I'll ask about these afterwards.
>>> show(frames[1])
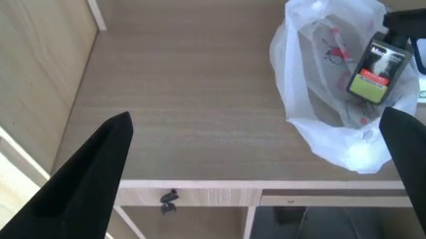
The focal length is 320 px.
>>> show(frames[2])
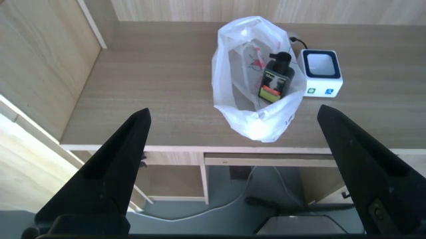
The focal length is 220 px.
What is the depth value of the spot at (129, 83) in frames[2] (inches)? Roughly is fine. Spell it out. twenty-two inches
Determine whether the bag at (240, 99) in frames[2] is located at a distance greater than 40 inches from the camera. no
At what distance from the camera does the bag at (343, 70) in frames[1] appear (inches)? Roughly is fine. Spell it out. twenty-two inches
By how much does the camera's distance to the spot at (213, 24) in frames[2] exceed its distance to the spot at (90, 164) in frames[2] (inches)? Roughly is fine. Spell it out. twenty-five inches
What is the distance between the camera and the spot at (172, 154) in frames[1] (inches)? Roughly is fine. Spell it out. nineteen inches
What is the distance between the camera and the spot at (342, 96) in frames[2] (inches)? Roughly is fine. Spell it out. twenty-two inches
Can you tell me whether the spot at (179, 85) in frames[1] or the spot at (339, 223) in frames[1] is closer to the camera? the spot at (179, 85) in frames[1]
